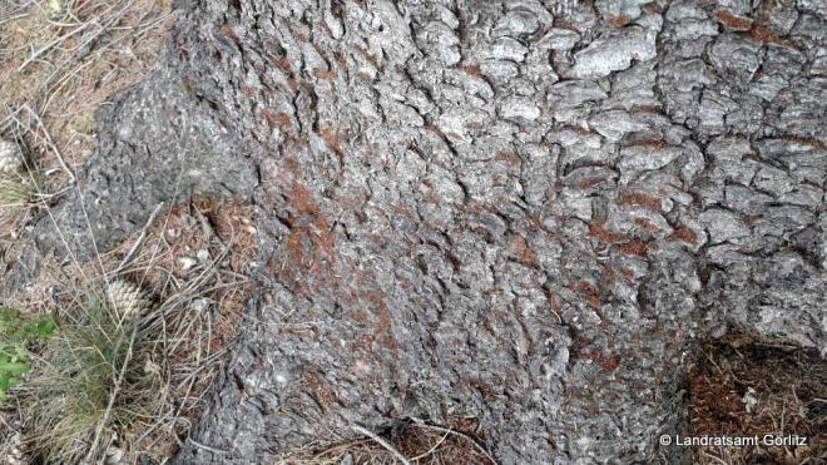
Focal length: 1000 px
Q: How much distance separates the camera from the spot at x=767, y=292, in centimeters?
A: 100.9 centimeters
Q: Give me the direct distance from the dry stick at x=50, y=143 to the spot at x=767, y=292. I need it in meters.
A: 1.002 meters
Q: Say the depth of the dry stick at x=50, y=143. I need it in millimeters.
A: 1443 millimeters
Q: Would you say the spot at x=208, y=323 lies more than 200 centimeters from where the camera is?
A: no
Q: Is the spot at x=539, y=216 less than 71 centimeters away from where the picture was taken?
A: no
